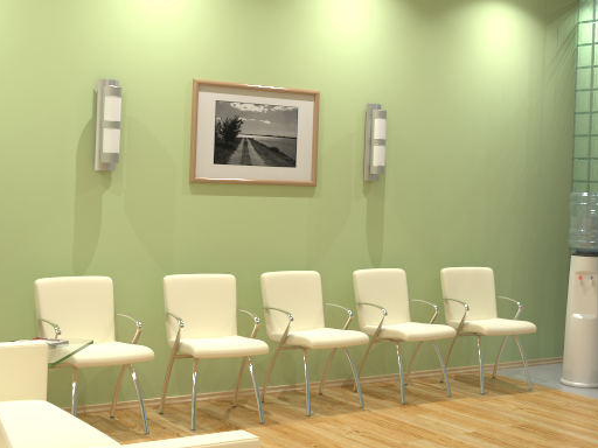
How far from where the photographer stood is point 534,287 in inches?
346

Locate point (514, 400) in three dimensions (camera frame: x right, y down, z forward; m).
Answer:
(1.54, 1.27, 7.35)

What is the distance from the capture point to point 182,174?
7.03 m

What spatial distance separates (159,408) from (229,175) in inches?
63.7

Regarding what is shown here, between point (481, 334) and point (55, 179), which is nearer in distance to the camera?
point (55, 179)

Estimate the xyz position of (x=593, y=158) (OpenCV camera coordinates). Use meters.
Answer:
(2.53, -0.56, 8.71)

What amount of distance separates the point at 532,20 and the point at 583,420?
11.7 ft

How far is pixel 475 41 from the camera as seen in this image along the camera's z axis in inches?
327

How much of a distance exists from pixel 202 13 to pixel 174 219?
1.40m

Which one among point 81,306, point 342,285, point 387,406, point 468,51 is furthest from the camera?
point 468,51

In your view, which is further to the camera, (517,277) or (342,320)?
(517,277)

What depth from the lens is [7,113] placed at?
6.43 metres

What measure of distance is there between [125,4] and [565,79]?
4.03 meters

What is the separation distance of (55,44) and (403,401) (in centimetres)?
329

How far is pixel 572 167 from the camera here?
8.93 meters

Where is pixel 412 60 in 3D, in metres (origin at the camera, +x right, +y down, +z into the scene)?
(0.88, -1.28, 7.98)

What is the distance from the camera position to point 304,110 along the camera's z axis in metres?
7.49

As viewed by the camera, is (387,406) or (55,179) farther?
(387,406)

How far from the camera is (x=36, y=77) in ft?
21.3

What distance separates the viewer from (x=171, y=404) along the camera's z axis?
707 cm

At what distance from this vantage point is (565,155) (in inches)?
350

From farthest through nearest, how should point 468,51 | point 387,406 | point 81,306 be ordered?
point 468,51, point 387,406, point 81,306

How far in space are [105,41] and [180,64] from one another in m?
0.53
